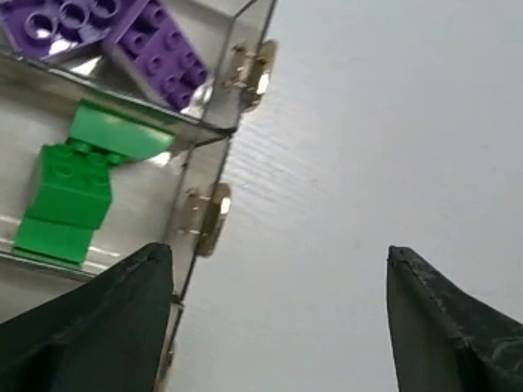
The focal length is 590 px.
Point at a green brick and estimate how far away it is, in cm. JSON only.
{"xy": [65, 243], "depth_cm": 26.9}
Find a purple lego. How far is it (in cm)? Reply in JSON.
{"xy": [145, 44], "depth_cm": 27.3}
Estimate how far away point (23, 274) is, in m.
0.293
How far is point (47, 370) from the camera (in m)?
0.078
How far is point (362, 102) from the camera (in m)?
0.373
